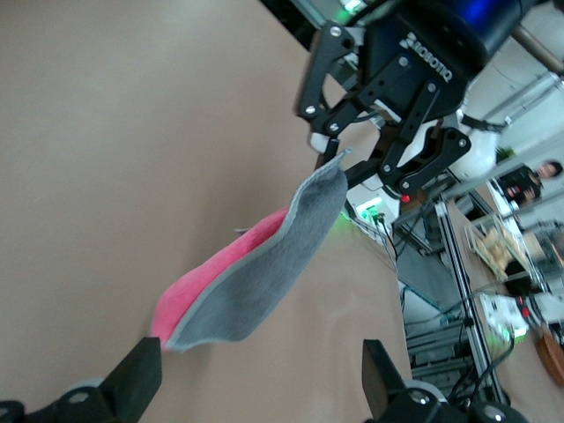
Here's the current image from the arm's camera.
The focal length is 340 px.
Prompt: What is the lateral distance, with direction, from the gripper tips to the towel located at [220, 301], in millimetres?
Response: 38 millimetres left

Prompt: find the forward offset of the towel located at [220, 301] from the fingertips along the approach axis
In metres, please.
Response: 0.094 metres

